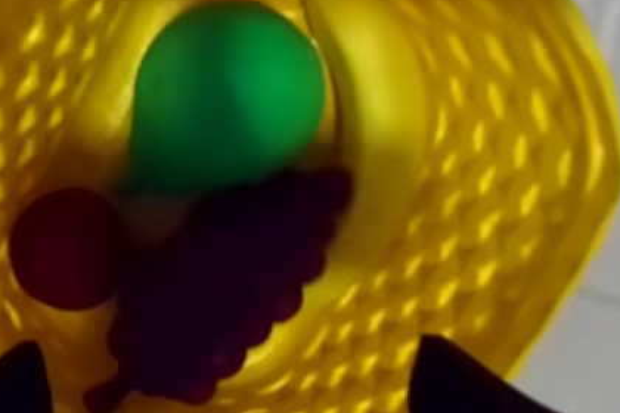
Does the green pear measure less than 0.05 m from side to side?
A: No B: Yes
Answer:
A
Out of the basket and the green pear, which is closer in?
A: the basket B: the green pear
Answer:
B
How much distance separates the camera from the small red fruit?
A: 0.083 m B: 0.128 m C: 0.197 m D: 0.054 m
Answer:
C
